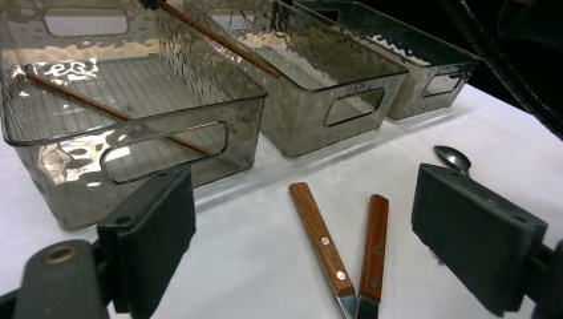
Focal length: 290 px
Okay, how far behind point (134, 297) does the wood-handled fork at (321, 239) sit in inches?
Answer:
5.6
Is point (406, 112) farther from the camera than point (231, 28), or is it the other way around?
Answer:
point (231, 28)
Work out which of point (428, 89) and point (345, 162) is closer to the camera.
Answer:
point (345, 162)
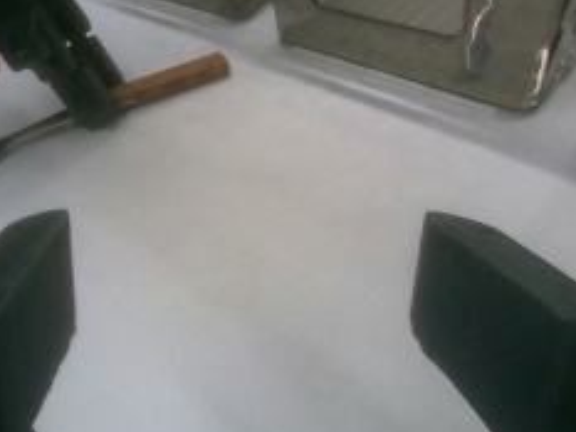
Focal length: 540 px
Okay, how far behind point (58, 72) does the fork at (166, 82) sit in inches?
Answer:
1.6
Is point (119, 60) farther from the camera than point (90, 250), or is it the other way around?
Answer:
point (119, 60)
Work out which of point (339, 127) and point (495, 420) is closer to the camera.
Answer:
point (495, 420)
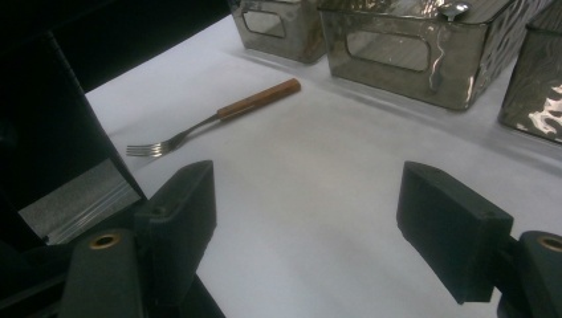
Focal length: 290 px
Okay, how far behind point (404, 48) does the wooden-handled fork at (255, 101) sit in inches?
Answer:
3.2
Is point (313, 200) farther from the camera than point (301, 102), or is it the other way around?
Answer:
point (301, 102)
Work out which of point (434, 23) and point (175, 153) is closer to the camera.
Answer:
point (434, 23)
